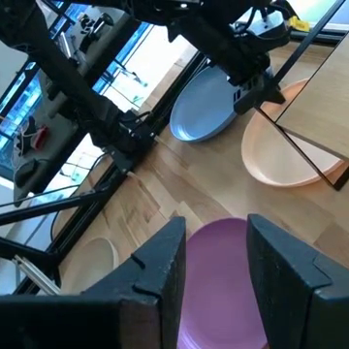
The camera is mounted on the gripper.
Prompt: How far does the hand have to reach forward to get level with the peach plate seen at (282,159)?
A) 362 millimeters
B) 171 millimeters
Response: A)

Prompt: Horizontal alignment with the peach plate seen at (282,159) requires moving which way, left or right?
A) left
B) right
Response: B)

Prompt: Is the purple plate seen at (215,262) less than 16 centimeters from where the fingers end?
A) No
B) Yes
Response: A)

